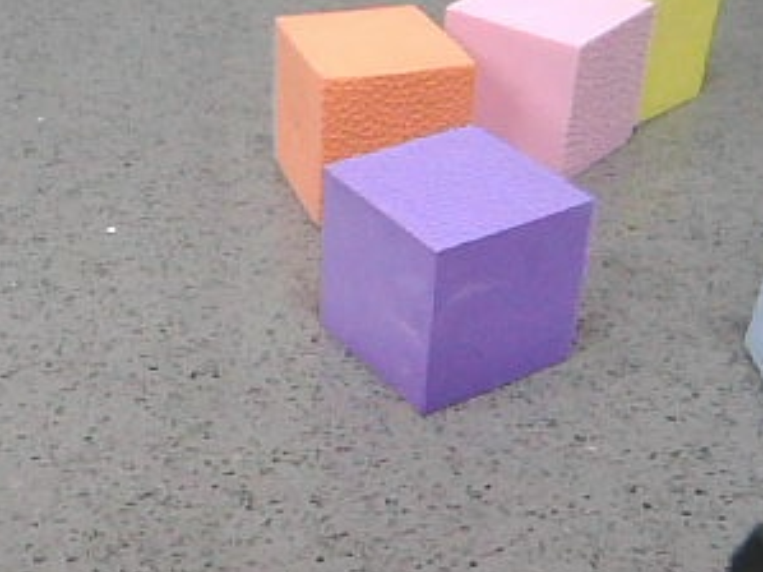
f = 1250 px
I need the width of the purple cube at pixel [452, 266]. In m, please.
0.082

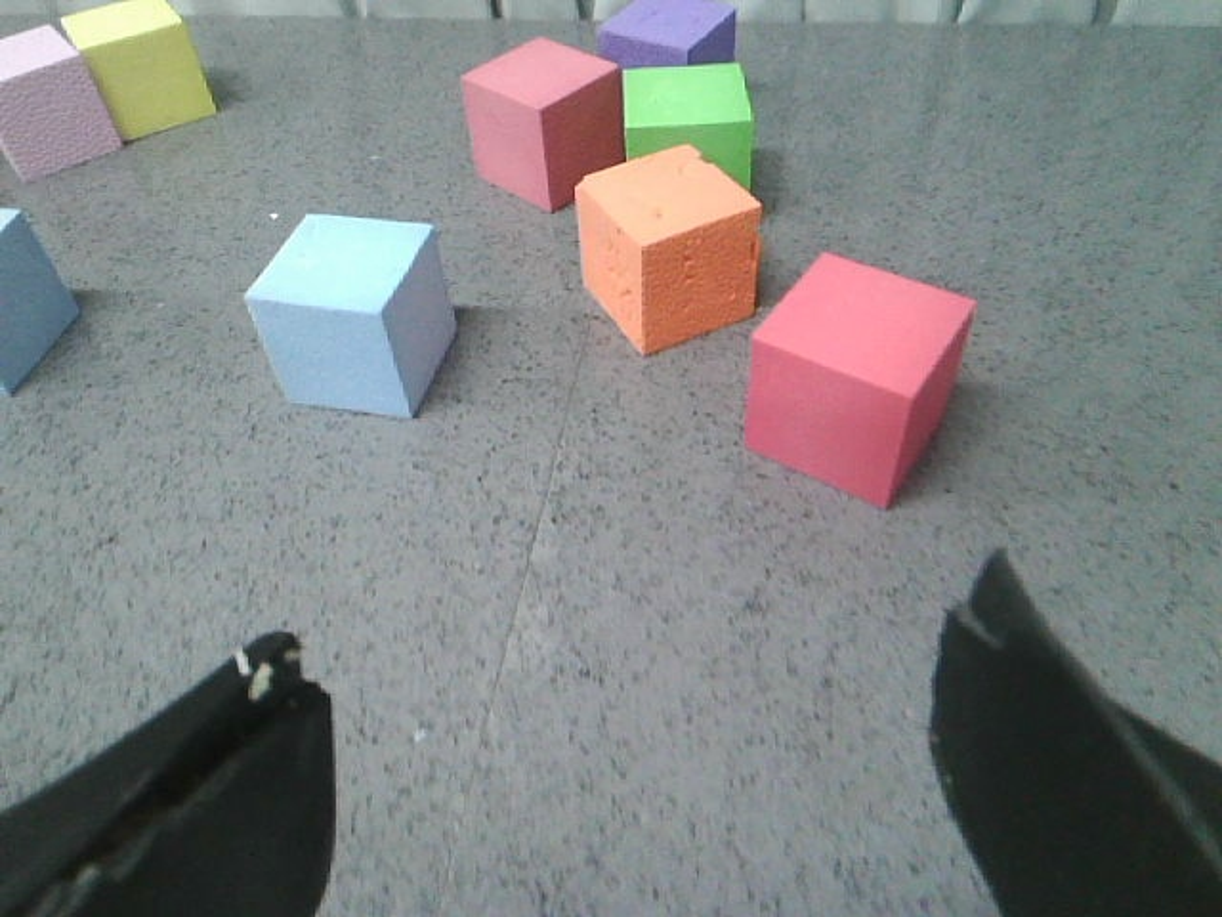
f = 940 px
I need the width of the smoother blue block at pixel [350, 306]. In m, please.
0.092

